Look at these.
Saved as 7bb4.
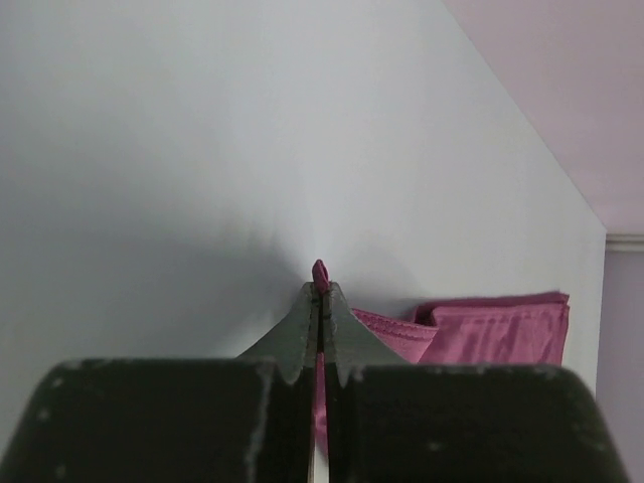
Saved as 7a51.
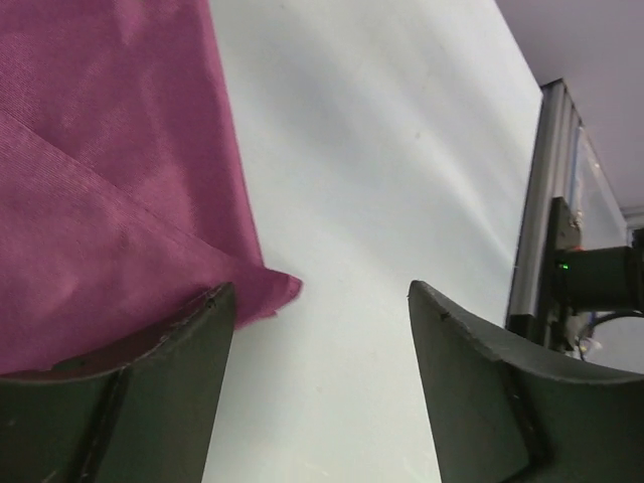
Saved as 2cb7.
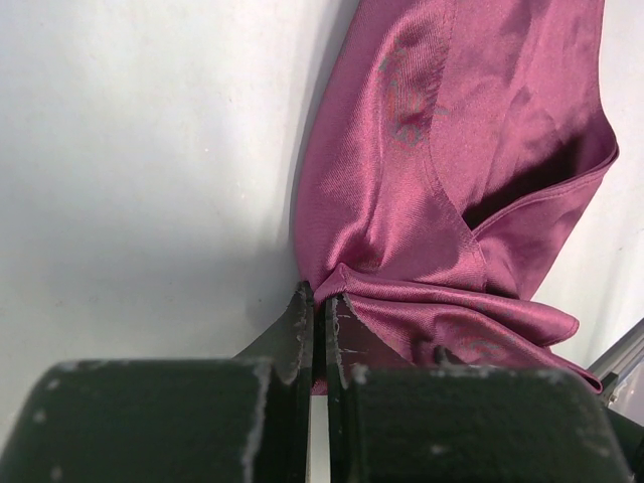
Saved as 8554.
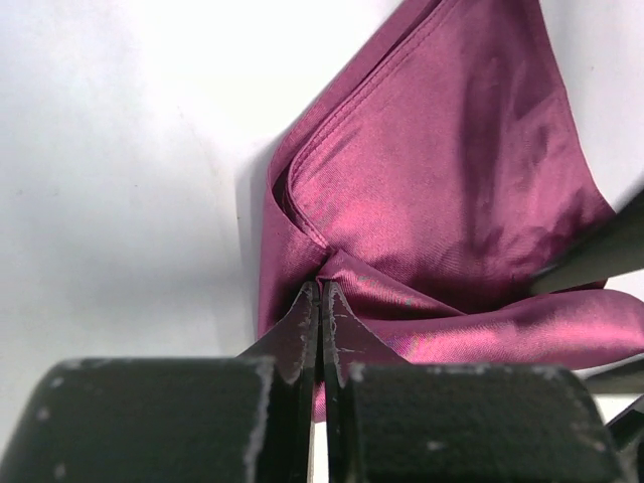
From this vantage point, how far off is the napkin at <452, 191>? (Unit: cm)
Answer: 18.6 centimeters
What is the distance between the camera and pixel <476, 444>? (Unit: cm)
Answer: 2.9 centimeters
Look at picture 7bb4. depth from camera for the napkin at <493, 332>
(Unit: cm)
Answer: 30.5 centimeters
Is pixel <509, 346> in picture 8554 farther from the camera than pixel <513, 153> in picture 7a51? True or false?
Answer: False
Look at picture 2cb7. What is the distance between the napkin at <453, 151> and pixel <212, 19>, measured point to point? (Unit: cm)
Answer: 11.0 centimeters
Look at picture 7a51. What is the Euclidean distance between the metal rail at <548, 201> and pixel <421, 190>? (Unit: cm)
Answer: 23.7 centimeters
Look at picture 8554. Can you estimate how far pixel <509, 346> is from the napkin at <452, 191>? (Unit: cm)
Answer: 7.8 centimeters
